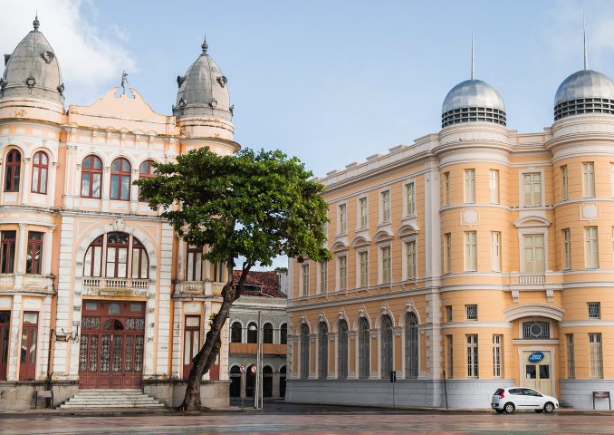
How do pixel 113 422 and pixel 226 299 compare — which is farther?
pixel 226 299

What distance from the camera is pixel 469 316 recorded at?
5026 cm

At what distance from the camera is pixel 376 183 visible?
59919 millimetres

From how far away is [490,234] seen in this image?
50.9m

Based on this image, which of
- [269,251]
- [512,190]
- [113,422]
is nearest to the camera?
[113,422]

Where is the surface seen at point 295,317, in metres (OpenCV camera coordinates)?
(-0.86, 7.74, 68.44)

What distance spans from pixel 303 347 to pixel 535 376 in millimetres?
21930

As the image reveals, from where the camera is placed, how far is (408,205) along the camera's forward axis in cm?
5614

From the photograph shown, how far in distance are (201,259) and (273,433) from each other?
2332 centimetres

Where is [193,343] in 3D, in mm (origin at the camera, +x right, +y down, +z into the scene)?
(-6212, 6926, 48861)

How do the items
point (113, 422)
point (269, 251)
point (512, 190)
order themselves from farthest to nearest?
point (512, 190) → point (269, 251) → point (113, 422)

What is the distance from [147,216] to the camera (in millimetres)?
48865

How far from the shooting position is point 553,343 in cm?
4962

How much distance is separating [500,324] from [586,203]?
846cm

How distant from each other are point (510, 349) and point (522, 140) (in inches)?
495

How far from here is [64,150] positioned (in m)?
48.2

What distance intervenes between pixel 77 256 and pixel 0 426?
16273mm

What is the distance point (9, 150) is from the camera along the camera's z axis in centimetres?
4753

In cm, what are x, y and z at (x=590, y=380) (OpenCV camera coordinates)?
(1542, 887, 4732)

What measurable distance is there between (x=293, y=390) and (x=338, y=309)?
27.3 ft

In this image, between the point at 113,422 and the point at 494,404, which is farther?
the point at 494,404

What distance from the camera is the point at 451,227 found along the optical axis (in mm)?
51506

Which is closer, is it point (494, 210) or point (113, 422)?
point (113, 422)
